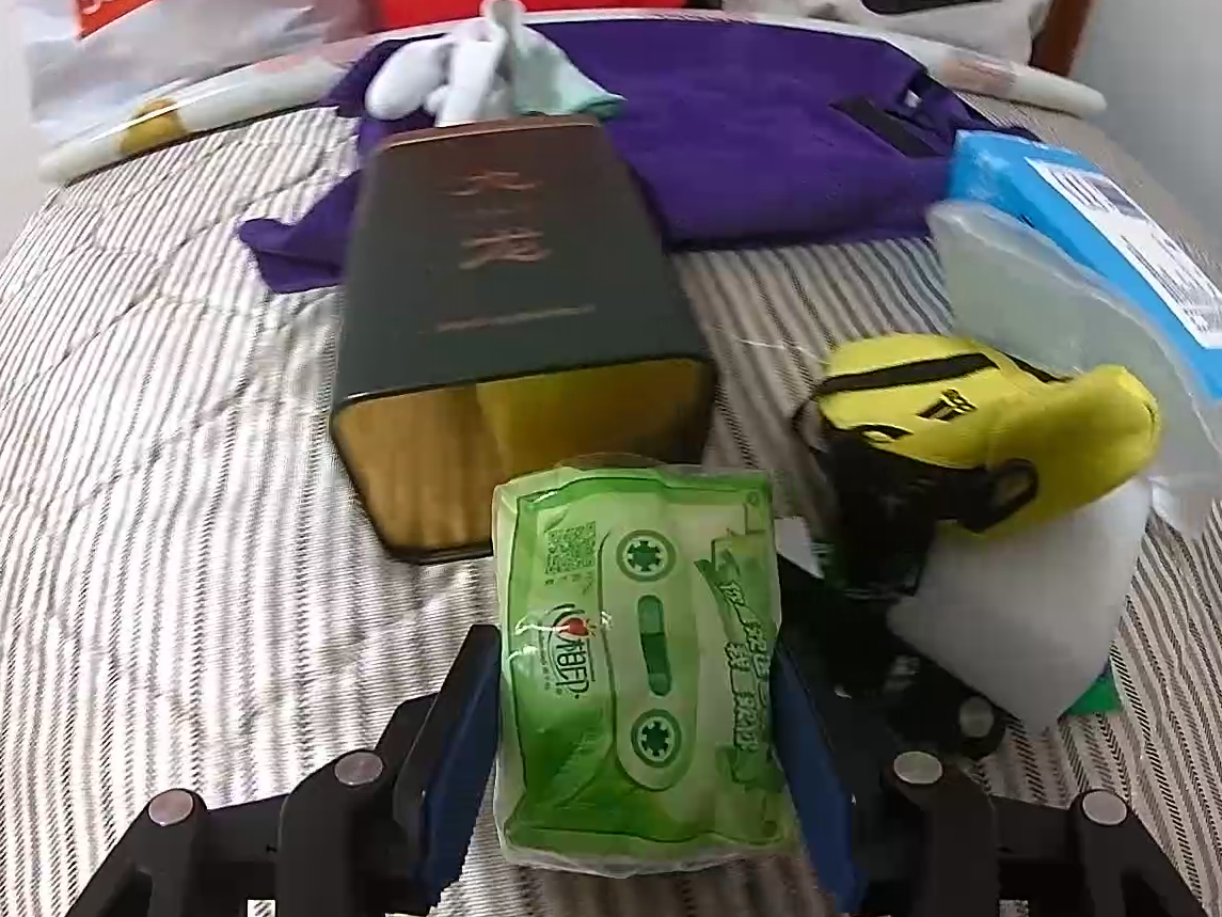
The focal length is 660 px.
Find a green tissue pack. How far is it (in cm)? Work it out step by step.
Position in the image: (648, 589)
Edges: (500, 676), (774, 658)
Size in pixels = √((774 - 500)² + (676 - 658)²) = 275 px
True size ≈ 4.7 cm
Distance = focal length · true size / size in pixels = 660 · 4.7 / 275 = 11.3 cm
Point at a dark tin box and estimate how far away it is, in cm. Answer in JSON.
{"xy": [509, 301], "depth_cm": 12.8}
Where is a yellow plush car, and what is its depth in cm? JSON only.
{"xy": [979, 419], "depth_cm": 11.6}
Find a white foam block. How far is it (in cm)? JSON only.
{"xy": [1021, 589], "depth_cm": 12.0}
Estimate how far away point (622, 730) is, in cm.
10.1
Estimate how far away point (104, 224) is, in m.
0.262
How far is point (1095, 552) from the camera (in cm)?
12.5
